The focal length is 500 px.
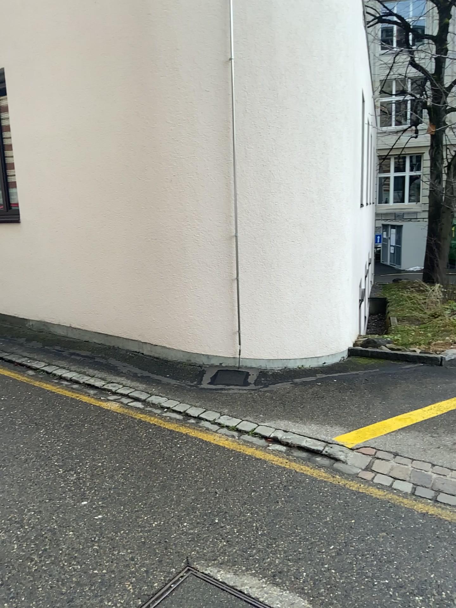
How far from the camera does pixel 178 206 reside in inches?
186

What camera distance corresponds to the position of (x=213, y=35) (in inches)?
172

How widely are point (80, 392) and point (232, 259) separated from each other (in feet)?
5.90

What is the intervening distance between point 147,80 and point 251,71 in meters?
0.96

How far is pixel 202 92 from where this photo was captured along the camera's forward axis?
4465 millimetres

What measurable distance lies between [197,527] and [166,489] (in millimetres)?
401

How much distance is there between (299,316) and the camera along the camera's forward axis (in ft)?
16.3

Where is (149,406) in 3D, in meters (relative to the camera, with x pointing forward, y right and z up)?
(4.08, -0.63, -0.88)

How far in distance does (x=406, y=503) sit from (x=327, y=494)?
412mm

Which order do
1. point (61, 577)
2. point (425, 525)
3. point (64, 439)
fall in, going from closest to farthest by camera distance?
point (61, 577), point (425, 525), point (64, 439)

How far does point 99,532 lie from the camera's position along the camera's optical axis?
2467mm

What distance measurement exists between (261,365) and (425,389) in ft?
4.93

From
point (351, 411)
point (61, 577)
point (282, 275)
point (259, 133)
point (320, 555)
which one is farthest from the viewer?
point (282, 275)

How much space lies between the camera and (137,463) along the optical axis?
3146 mm

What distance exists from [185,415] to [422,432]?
5.67 feet

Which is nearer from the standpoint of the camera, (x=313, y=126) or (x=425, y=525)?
(x=425, y=525)

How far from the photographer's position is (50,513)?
2.61 meters

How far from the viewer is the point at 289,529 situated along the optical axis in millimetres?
2490

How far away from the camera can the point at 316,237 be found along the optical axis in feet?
16.3

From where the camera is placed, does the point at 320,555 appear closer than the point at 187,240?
Yes

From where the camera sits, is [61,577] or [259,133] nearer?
[61,577]

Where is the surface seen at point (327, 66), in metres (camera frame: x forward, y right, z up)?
(4.93, 0.98, 2.25)

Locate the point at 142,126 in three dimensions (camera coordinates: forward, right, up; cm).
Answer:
(472, -79, 160)
